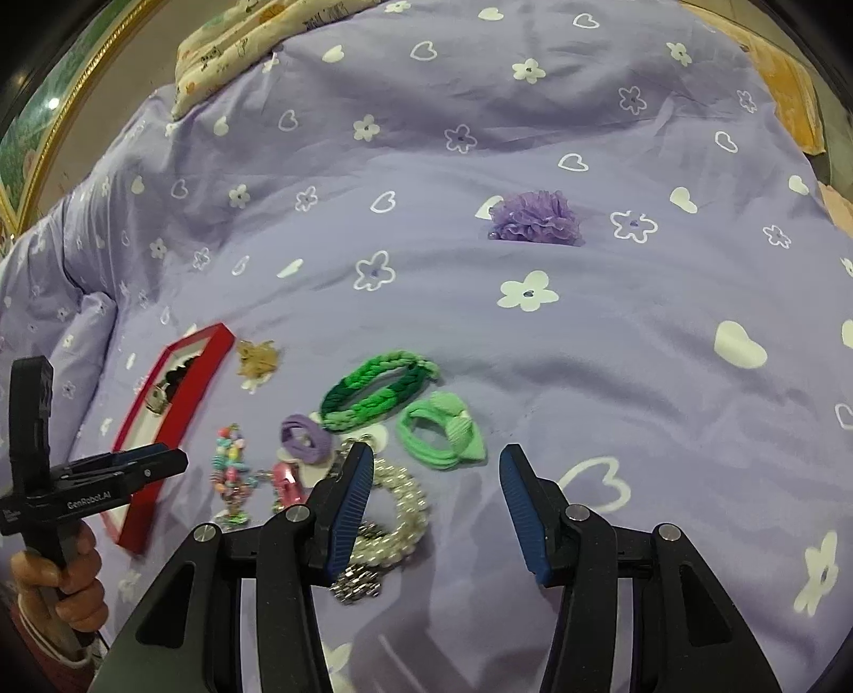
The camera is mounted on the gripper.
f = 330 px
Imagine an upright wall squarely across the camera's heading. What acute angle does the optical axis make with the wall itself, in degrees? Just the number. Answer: 44
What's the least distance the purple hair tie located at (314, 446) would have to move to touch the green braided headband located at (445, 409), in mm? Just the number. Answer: 38
